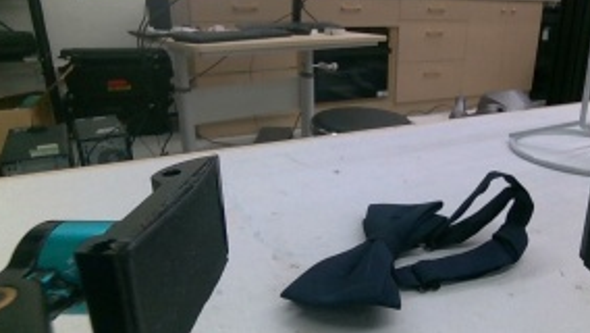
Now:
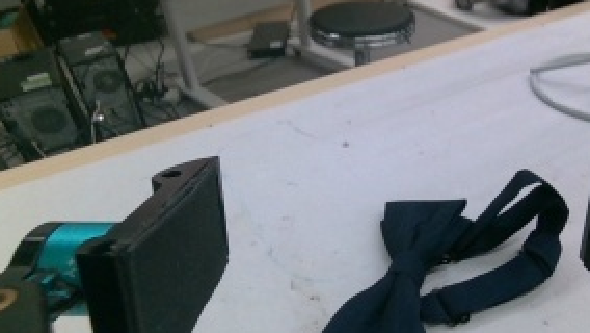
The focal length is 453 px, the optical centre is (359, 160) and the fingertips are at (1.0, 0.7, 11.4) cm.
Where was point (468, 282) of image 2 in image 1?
[440, 259]
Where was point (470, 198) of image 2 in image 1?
[446, 202]
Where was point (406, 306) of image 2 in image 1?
[379, 259]
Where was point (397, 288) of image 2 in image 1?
[372, 249]
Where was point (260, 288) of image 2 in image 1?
[243, 257]
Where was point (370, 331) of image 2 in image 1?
[344, 279]
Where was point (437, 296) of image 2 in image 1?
[410, 268]
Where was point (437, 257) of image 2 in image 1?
[412, 240]
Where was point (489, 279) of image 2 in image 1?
[459, 258]
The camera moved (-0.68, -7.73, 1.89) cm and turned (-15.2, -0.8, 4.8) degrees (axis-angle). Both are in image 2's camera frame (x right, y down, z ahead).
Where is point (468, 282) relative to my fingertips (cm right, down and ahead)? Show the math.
In image 1: (440, 259)
Lens distortion: small
With the camera's turn undone = (440, 259) rotated by (15.2, 0.8, -4.8) degrees = (448, 130)
Disparity in y = 130 - 282 = -152 px
Pixels from centre = 130 - 160 = -30 px
Depth = (focal length * move down - pixels from centre * move ahead) / disparity = (453 * (-7.73) - (-30) * 1.89) / (-152) = (-3501.69 - (-56.7)) / (-152) = -3444.99 / (-152) = 22.7 cm
Right of the camera = (x - centre x) * depth / focal length = (468 - 359) * 22.7 / 453 = 5.5 cm
Down from the camera = (y - centre y) * depth / focal length = (282 - 160) * 22.7 / 453 = 6.1 cm
Offset = (right, down, depth) - fingertips = (5.5, 6.1, 22.7) - (1.0, 0.7, 11.4) = (4.5, 5.4, 11.3) cm
Between the fingers? no
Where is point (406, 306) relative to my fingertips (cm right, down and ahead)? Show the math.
In image 1: (379, 259)
Lens distortion: small
With the camera's turn undone = (379, 259) rotated by (15.2, 0.8, -4.8) degrees = (388, 135)
Disparity in y = 135 - 306 = -171 px
Pixels from centre = 135 - 160 = -25 px
Depth = (focal length * move down - pixels from centre * move ahead) / disparity = (453 * (-7.73) - (-25) * 1.89) / (-171) = (-3501.69 - (-47.25)) / (-171) = -3454.44 / (-171) = 20.2 cm
Right of the camera = (x - centre x) * depth / focal length = (406 - 359) * 20.2 / 453 = 2.1 cm
Down from the camera = (y - centre y) * depth / focal length = (306 - 160) * 20.2 / 453 = 6.5 cm
Offset = (right, down, depth) - fingertips = (2.1, 6.5, 20.2) - (1.0, 0.7, 11.4) = (1.1, 5.8, 8.8) cm
Between the fingers? no
